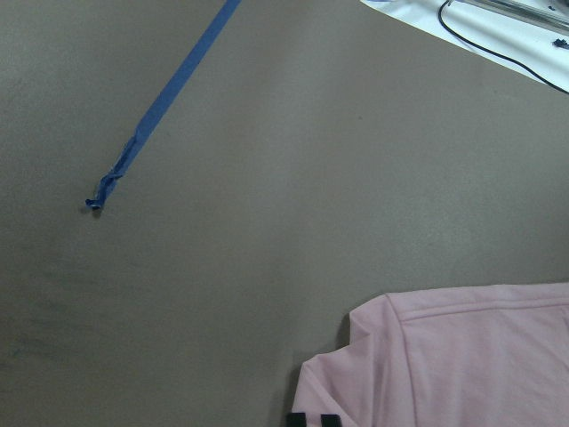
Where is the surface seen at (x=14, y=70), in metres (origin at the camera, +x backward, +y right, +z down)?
(-0.254, -0.167, -0.090)

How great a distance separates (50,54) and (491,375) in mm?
328

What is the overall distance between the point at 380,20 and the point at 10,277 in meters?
0.319

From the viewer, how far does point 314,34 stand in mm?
318

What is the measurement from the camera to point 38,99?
0.814 feet

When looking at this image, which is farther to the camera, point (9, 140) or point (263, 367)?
point (9, 140)

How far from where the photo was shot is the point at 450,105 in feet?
1.030

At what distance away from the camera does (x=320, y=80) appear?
29.9 centimetres

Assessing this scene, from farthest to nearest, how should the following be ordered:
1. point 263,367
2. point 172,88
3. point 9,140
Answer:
1. point 172,88
2. point 9,140
3. point 263,367

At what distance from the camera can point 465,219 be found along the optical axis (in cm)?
27.1

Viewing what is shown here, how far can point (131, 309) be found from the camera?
0.207m

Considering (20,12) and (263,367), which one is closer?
(263,367)

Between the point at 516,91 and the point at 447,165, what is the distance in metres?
0.111

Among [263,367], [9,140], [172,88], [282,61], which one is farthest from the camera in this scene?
[282,61]

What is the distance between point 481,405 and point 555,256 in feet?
0.383

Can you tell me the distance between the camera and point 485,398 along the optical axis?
0.728 ft

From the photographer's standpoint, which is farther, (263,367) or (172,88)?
(172,88)

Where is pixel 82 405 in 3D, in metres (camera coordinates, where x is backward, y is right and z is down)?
(-0.186, -0.091, 0.085)

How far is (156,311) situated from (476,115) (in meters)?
0.267

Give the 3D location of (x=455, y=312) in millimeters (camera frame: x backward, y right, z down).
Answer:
(-240, 99, 56)

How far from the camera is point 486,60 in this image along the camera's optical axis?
0.346 metres

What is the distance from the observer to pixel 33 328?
7.68 inches

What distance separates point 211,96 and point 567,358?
10.69 inches
